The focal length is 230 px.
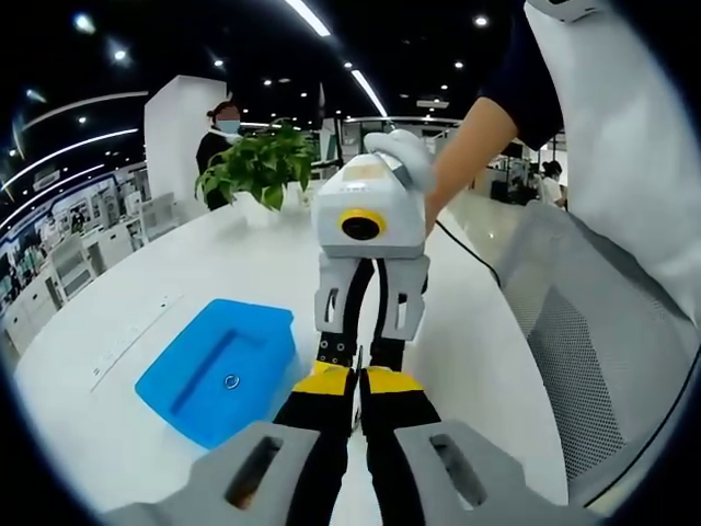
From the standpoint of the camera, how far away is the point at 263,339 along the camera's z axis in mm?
258

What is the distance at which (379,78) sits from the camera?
3494 mm

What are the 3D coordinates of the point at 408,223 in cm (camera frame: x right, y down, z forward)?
(3.1, -2.4, 13.4)

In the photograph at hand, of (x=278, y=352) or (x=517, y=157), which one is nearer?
(x=278, y=352)

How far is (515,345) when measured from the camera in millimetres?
221

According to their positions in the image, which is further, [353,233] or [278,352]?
[278,352]

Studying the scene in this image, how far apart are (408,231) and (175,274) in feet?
1.80

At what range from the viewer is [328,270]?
17.8 centimetres

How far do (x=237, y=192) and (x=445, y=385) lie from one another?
2.281 feet

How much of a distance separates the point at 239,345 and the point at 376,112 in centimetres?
597.8

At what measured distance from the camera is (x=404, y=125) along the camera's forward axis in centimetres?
497.4

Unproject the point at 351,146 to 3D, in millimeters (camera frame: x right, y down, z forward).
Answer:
(-107, -2905, 5231)

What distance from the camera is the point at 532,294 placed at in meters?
0.30

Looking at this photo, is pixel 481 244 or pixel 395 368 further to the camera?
pixel 481 244

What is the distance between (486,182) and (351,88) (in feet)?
12.09

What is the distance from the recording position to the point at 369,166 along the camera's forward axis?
0.432ft

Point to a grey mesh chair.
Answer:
[592,363]

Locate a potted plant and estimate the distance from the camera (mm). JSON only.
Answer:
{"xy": [257, 164], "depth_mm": 557}

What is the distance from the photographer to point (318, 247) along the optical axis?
522mm

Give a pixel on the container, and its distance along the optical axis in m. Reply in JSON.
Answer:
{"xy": [187, 400], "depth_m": 0.166}
